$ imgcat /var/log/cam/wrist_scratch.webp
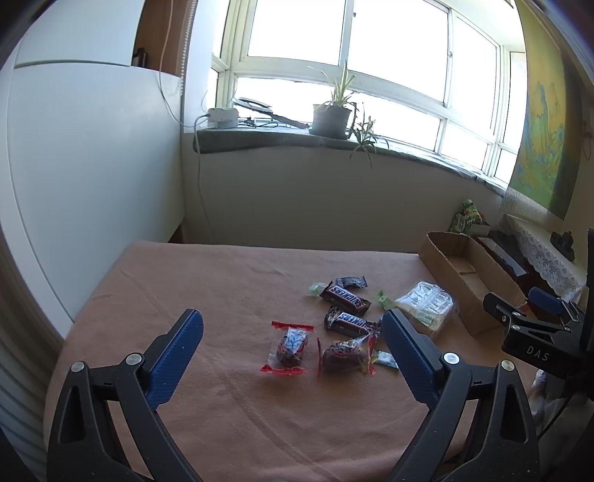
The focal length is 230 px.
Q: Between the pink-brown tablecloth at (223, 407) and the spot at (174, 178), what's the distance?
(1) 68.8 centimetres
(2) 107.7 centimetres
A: (1)
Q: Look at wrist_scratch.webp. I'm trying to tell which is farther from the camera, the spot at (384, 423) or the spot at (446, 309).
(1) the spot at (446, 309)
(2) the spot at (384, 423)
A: (1)
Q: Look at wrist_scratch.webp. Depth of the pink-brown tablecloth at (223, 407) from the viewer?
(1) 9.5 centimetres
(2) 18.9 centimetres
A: (2)
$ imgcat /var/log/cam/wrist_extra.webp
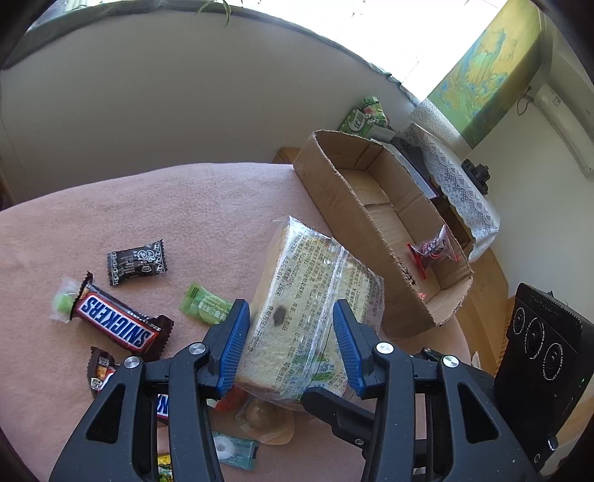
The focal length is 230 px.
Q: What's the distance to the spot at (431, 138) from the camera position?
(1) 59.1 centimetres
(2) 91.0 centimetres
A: (2)
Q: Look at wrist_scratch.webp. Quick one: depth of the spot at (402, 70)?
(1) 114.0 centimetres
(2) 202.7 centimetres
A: (1)
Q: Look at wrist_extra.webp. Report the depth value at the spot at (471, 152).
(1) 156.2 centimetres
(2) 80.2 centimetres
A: (1)
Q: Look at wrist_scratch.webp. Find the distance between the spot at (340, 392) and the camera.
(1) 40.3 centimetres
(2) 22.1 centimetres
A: (2)
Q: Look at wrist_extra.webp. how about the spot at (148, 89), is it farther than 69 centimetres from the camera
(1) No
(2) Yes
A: (1)
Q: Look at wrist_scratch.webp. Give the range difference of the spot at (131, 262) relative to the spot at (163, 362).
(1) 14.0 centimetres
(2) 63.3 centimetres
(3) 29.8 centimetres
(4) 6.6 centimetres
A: (3)
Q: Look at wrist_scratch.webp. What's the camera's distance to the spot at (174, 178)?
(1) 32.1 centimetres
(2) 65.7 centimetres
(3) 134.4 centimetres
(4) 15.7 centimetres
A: (2)
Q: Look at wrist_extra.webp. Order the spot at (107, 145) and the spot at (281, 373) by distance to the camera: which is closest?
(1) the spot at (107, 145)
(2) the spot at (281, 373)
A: (2)
